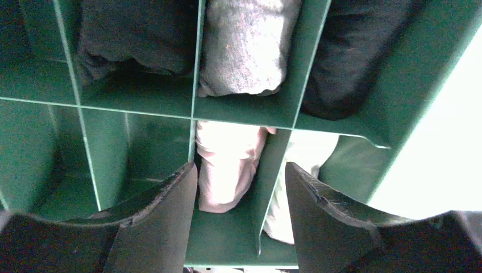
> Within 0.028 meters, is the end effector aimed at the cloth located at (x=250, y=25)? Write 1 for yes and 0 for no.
0
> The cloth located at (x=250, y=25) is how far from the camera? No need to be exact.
0.12 meters
